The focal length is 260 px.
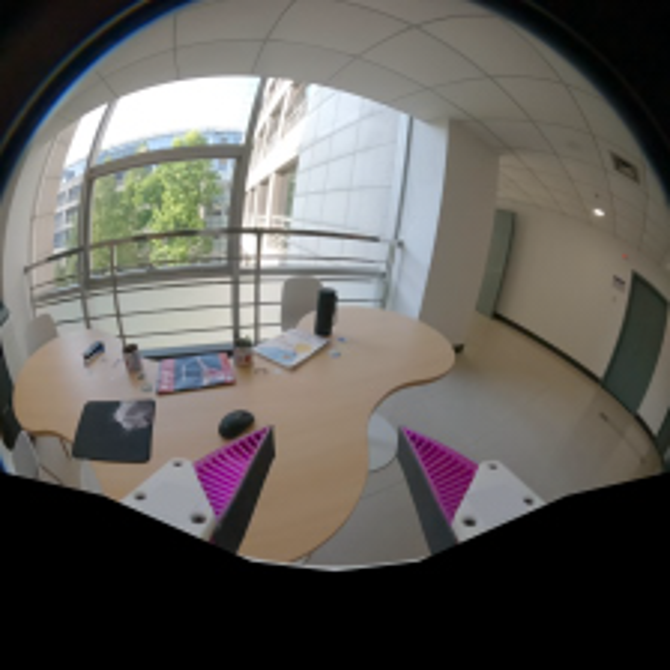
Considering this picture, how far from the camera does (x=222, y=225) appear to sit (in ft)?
6.151

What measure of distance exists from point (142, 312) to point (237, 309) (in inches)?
34.52

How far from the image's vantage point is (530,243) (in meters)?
3.710

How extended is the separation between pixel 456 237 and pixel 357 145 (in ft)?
6.566

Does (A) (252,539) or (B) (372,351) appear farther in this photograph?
(B) (372,351)

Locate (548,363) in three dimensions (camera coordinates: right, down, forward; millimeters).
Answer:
(3379, 464, 3067)

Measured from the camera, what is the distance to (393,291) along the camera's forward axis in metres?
2.705

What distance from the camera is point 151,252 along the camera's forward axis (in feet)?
5.375

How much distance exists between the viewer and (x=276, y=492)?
48.3 centimetres

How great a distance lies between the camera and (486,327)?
4.089m

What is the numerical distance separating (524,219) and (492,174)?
2554 mm

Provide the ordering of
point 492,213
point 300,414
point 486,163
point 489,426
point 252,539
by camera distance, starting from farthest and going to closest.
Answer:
point 492,213
point 486,163
point 489,426
point 300,414
point 252,539

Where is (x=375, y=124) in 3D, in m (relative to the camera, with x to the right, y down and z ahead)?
(0.515, -2.708, 2.519)

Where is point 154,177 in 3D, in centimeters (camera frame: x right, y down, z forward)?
(-145.5, -125.2, 140.1)

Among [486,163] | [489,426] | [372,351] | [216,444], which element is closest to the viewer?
[216,444]

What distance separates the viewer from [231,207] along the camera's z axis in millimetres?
1816

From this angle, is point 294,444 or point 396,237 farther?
point 396,237

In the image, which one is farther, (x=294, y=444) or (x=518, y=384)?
(x=518, y=384)

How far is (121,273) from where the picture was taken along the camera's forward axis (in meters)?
1.566

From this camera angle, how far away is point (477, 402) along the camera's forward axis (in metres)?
2.139

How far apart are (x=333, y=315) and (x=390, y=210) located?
6.244 feet

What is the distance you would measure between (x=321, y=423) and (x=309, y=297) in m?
1.361

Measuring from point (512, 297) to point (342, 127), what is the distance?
439.3 cm
